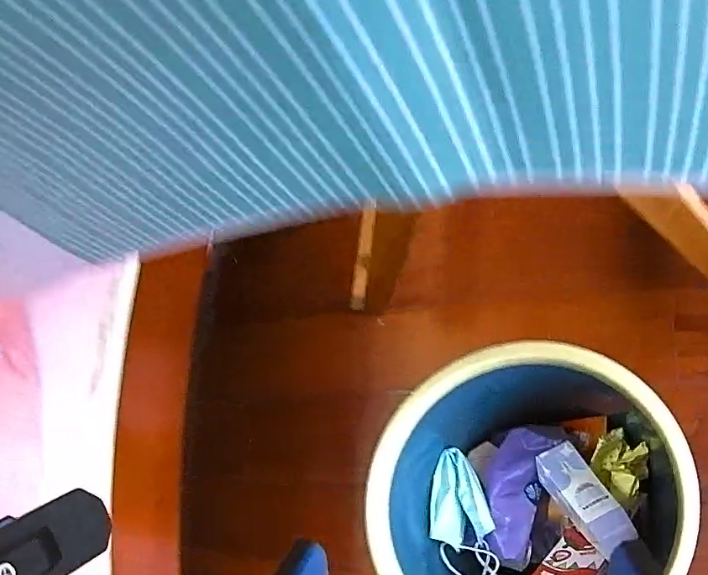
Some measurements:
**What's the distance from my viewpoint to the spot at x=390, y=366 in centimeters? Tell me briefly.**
About 67.0cm.

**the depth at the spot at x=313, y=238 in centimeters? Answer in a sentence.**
The spot at x=313, y=238 sits about 80.9cm away.

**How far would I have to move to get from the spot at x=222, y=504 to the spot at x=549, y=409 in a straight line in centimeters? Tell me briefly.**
53.7cm or so.

